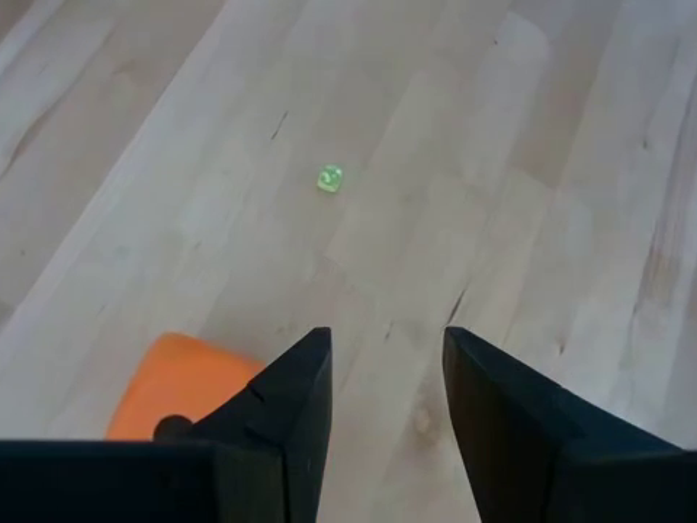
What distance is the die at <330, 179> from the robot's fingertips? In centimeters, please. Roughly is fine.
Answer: 22
